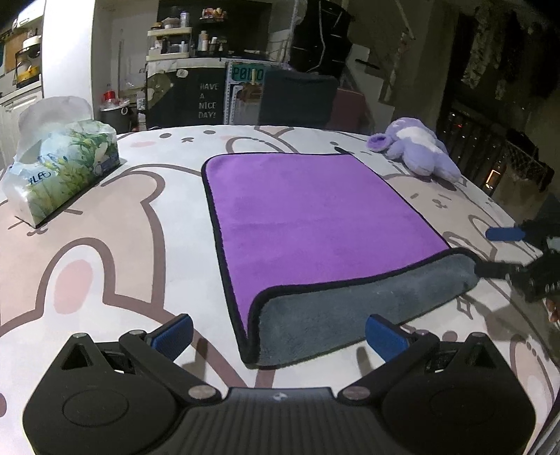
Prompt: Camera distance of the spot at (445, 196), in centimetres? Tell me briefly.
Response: The depth of the spot at (445, 196) is 44.4 cm.

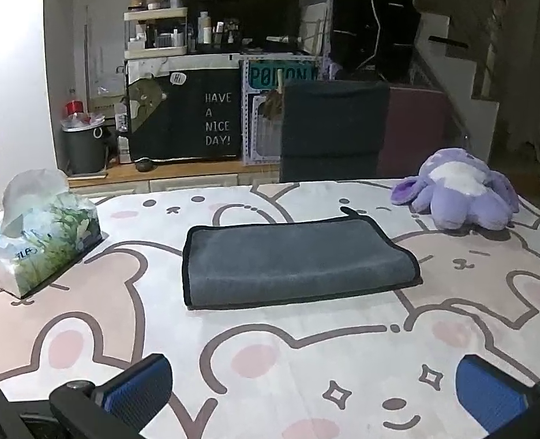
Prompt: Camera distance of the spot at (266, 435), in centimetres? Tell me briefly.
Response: The depth of the spot at (266, 435) is 34.2 cm.

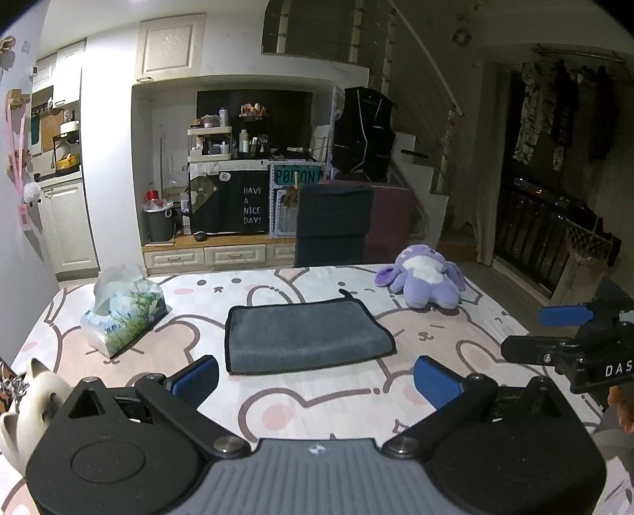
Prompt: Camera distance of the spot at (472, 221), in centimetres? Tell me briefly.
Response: The depth of the spot at (472, 221) is 297.6 cm.

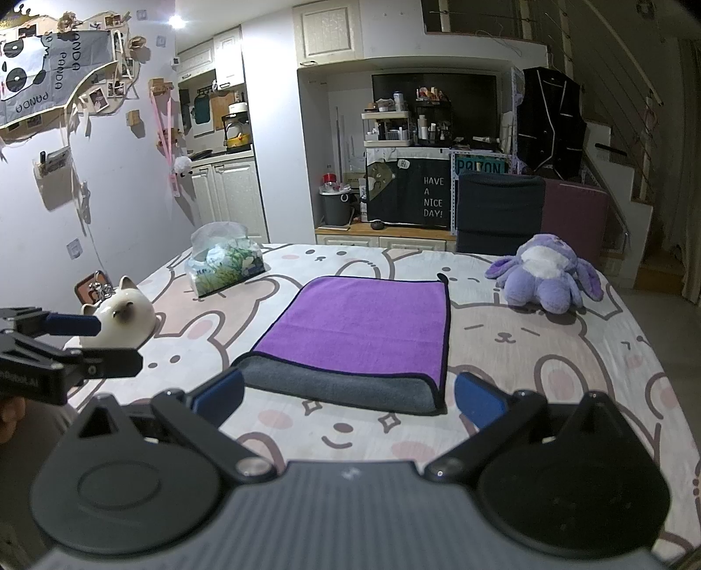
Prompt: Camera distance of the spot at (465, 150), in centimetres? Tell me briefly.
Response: The depth of the spot at (465, 150) is 188.6 cm.

